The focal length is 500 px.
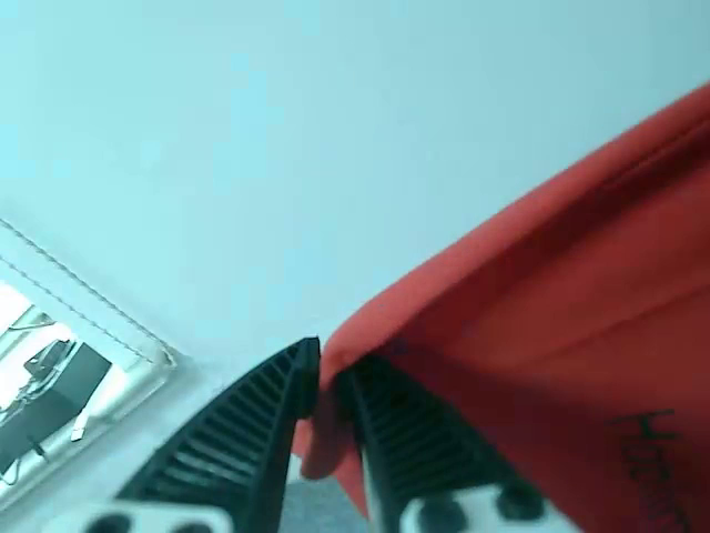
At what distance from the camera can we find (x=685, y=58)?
41.2cm

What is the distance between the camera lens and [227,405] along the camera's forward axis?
0.103 meters

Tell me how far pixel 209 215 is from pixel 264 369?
1.200 feet

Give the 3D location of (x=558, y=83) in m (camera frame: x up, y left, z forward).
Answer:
(0.152, -0.170, 0.417)

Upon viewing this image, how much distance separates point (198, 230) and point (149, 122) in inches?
3.97

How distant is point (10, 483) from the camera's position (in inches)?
20.67

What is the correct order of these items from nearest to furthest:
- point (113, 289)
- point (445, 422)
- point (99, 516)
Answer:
point (99, 516) < point (445, 422) < point (113, 289)

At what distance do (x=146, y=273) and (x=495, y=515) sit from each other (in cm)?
46.1

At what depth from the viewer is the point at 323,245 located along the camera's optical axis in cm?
48.0

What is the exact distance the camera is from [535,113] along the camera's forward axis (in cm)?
42.8

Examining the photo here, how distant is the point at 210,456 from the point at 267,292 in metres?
0.415

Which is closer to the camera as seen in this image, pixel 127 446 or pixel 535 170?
pixel 535 170

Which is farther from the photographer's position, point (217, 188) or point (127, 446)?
point (127, 446)

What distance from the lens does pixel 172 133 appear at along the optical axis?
420mm

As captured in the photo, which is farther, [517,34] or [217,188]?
[217,188]

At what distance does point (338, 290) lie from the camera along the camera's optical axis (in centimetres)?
50.4

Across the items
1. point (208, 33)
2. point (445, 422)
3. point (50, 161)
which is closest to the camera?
point (445, 422)

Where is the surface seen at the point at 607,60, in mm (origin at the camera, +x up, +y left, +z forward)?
(169, -207, 410)

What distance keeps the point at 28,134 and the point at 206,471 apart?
0.430m

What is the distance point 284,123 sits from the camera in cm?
42.2

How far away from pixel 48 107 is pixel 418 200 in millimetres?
318

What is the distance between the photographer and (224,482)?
8.4 cm

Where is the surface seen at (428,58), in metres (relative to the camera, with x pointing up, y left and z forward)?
(0.167, -0.060, 0.400)
